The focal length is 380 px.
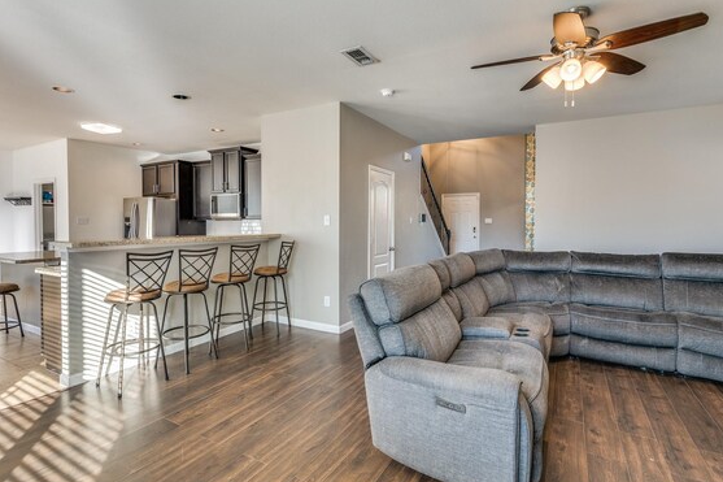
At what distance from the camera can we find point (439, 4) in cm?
240

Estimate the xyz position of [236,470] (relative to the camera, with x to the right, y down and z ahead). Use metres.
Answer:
(-0.67, 1.23, 2.05)

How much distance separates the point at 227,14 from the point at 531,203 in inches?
209

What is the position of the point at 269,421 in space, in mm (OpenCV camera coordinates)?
(-617, 1202, 2561)

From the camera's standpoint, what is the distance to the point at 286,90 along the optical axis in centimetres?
398

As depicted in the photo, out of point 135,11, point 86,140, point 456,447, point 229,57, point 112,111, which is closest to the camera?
point 456,447

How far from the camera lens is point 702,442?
93.3 inches

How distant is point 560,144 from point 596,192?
844mm

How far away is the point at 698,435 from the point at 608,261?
191cm

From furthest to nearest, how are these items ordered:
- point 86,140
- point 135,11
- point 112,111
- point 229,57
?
point 86,140, point 112,111, point 229,57, point 135,11

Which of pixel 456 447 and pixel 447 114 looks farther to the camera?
pixel 447 114

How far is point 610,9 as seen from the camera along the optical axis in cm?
251

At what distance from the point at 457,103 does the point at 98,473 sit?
457 cm

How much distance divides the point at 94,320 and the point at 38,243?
5.30m

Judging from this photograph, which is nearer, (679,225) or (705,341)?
(705,341)

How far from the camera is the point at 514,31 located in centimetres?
275

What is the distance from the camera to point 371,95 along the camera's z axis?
418 cm

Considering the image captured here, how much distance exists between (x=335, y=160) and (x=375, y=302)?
8.87 feet

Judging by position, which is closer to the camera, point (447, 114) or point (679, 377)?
point (679, 377)

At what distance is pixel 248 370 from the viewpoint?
3.39 meters

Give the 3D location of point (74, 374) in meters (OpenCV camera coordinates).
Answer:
(-2.34, 1.09, 3.08)

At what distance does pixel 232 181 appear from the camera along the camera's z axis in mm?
6479

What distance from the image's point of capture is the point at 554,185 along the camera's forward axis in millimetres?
5644
